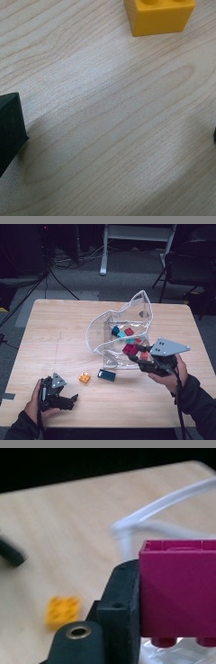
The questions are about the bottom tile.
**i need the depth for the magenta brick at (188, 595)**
9.0 cm.

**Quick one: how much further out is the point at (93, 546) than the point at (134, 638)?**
34.0 cm.

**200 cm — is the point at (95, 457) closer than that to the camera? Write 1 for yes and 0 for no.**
1

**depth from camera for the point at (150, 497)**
52.2 cm.

